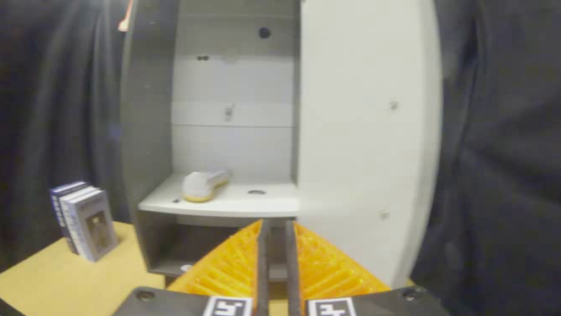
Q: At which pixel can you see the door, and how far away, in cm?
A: <366, 76>, 24 centimeters
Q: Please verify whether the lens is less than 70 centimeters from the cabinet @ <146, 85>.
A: Yep.
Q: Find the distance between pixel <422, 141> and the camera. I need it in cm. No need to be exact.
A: 17 centimeters.
